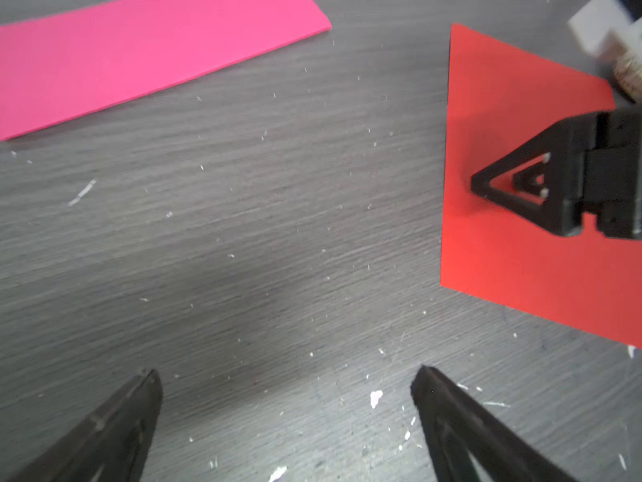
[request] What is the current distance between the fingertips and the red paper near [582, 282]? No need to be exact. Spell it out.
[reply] Twenty-nine centimetres.
